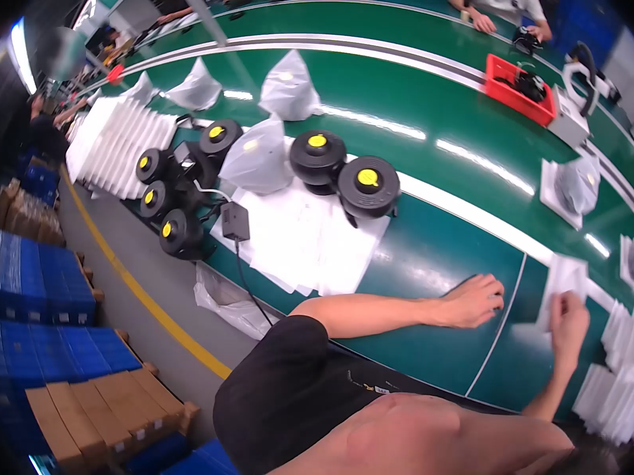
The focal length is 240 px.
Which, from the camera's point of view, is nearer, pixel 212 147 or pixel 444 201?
pixel 444 201

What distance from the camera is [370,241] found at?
0.490 metres

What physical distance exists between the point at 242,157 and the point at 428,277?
438 mm

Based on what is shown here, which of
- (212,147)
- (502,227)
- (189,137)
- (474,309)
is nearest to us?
(474,309)

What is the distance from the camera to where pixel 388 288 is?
46.6cm

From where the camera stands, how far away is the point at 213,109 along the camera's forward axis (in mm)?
761

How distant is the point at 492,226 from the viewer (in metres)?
0.422

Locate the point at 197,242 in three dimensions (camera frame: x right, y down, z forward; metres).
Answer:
(-0.287, 0.012, 0.534)

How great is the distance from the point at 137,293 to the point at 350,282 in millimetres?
1815

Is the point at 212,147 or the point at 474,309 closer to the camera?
the point at 474,309

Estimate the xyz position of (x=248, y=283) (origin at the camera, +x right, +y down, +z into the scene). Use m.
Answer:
(-0.156, 0.104, 0.532)

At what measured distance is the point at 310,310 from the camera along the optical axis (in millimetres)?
404

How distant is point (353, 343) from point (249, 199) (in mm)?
407

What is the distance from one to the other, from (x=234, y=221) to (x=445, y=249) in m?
0.448

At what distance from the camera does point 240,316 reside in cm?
99.6

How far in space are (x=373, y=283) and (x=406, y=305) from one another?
0.091 metres

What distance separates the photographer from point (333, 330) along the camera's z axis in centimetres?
39.6

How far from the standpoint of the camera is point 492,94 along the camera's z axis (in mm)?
493

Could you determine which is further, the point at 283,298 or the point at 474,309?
the point at 283,298

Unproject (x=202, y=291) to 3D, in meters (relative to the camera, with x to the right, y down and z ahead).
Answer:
(-0.538, 0.251, 1.034)

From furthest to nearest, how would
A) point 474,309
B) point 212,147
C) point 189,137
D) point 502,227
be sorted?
point 189,137
point 212,147
point 502,227
point 474,309

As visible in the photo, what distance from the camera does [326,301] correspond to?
41.9 cm

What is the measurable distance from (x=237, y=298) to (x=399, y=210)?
3.089ft
